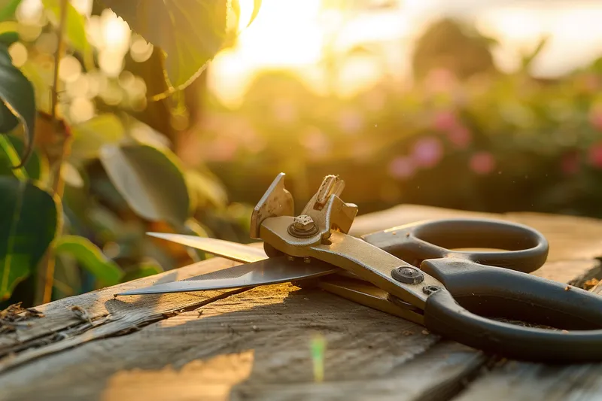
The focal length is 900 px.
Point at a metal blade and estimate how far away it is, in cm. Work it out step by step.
Location: (245, 276)
Edges: (116, 294), (337, 267)
Span in the image = sqrt((337 - 116)**2 + (294 - 267)**2) = 223 px
True span ~ 8.5 cm
Depth = focal length * true span / span in the image = 900 * 8.5 / 223 = 34.3 cm
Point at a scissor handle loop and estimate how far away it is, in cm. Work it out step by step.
Location: (466, 236)
Edges: (363, 238), (548, 247)
Span in the image = sqrt((548 - 363)**2 + (247 - 238)**2) = 185 px
True span ~ 8.1 cm
Depth = focal length * true span / span in the image = 900 * 8.1 / 185 = 39.4 cm
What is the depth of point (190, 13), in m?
0.350
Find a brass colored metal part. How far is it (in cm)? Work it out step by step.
Location: (348, 258)
Edges: (261, 225), (442, 287)
Span in the image = sqrt((442 - 261)**2 + (287 - 225)**2) = 191 px
True span ~ 7.3 cm
Depth = focal length * true span / span in the image = 900 * 7.3 / 191 = 34.4 cm
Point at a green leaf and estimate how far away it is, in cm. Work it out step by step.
Location: (148, 181)
Edges: (106, 144), (187, 216)
Span in the image = sqrt((187 - 106)**2 + (216 - 144)**2) = 108 px
True span ~ 5.1 cm
Depth = focal length * true span / span in the image = 900 * 5.1 / 108 = 42.5 cm
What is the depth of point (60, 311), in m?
0.320
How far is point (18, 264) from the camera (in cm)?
37.5
